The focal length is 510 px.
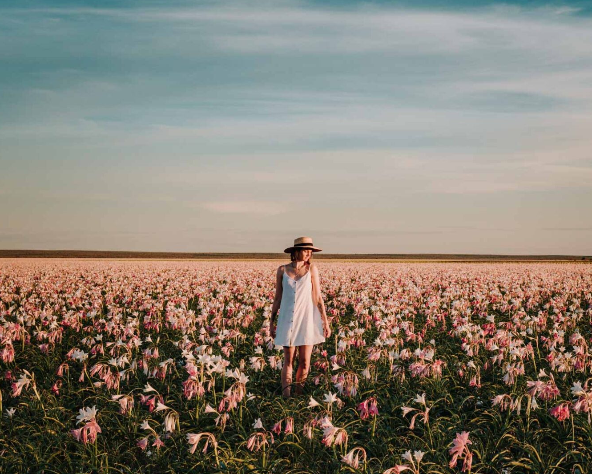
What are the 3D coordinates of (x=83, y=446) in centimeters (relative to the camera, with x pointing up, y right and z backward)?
(-276, -279, -666)

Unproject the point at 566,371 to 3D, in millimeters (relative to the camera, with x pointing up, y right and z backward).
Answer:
(-2431, 4871, -9042)

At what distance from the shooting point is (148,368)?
999cm

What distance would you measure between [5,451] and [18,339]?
24.5ft

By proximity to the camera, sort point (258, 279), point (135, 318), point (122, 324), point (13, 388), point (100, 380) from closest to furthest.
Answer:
point (13, 388) < point (100, 380) < point (122, 324) < point (135, 318) < point (258, 279)

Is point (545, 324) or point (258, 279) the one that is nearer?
point (545, 324)

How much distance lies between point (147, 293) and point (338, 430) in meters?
16.8

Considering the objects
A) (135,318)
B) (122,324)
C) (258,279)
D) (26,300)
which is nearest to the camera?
(122,324)

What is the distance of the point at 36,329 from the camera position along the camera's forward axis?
1546cm

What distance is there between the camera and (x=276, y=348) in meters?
12.6

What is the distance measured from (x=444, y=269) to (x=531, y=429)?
3871 cm

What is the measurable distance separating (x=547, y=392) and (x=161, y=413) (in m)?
5.49

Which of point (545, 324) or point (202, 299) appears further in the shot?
point (202, 299)

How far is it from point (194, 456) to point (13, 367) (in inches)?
283

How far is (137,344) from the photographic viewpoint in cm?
959

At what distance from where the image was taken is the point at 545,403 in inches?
278

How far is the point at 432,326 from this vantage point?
1549 cm

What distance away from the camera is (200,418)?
768 centimetres

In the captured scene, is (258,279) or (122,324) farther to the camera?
(258,279)

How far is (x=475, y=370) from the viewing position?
894 cm

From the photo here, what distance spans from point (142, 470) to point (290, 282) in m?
3.59

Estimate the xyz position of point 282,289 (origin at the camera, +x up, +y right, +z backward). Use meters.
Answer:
(-0.90, -0.24, -8.68)

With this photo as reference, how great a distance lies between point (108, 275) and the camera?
3341 cm
